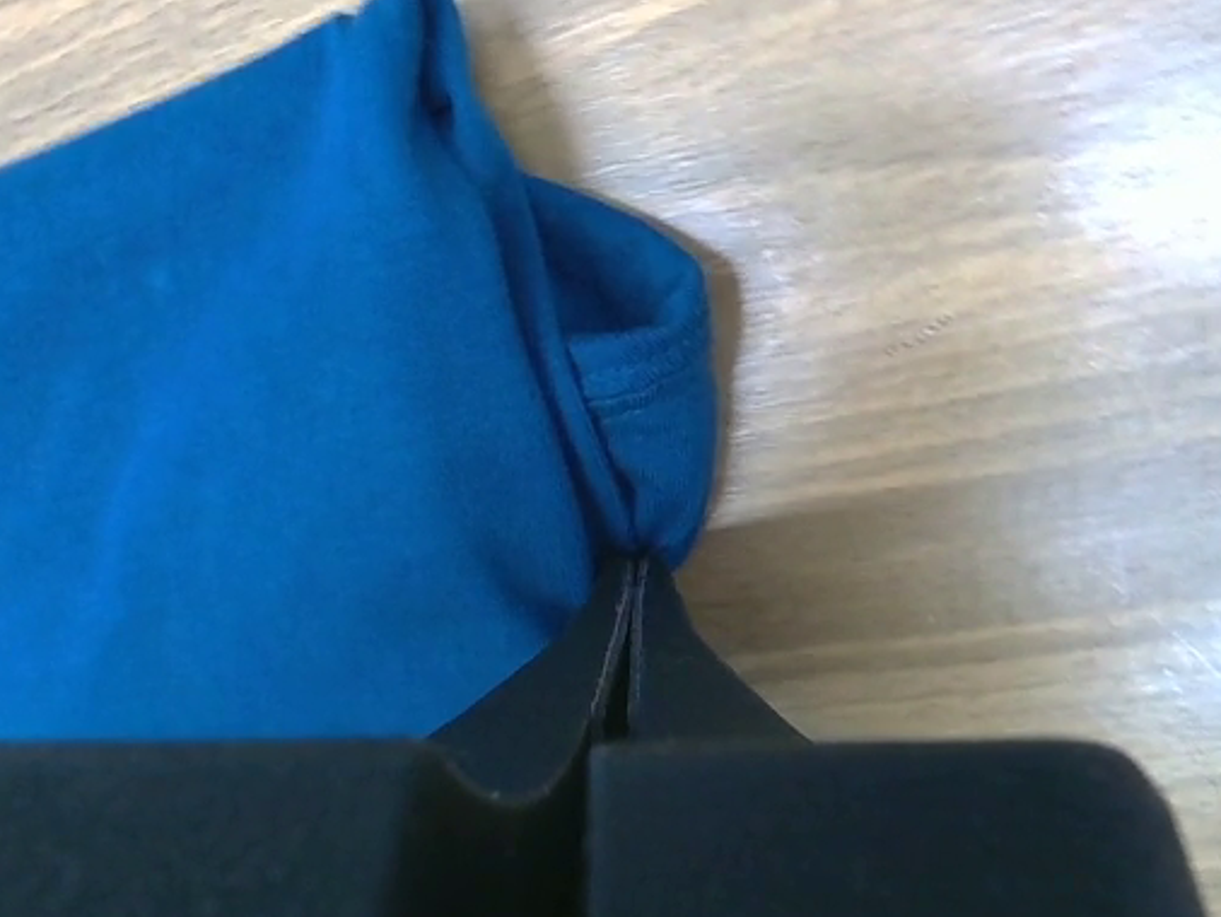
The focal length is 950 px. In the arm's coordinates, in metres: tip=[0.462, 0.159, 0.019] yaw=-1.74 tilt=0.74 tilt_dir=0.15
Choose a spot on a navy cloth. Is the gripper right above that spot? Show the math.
Navy cloth: pixel (295, 399)
Where the gripper would land: (641, 574)
Gap right in the image: about -0.057 m
Gap up in the image: about 0.028 m
Image right, in the arm's axes = (cos(yaw), sin(yaw)) = (cos(-1.74), sin(-1.74)) = (-0.168, -0.986)
Image up, in the arm's axes = (-sin(yaw), cos(yaw)) = (0.986, -0.168)
Move = gap right * image right + gap up * image up = -0.057 * (-0.168, -0.986) + 0.028 * (0.986, -0.168) = (0.037, 0.051) m
New position = tip + move = (0.462, 0.159) + (0.037, 0.051) = (0.499, 0.210) m
Distance to move = sqrt(0.037^2 + 0.051^2) = 0.063 m
Lined up (within 0.02 m)? 0.063 >= 0.02, so no
